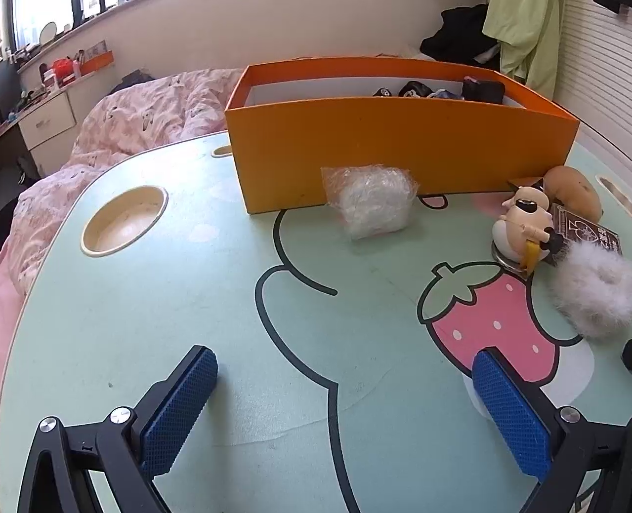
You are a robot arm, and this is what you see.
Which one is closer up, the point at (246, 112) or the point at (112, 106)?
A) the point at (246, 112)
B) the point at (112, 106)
A) the point at (246, 112)
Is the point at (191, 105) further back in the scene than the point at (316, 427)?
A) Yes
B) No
A) Yes
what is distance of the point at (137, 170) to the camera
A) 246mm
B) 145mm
A) 246mm
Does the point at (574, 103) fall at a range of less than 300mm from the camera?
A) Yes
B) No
B) No
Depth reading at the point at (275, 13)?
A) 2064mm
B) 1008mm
B) 1008mm
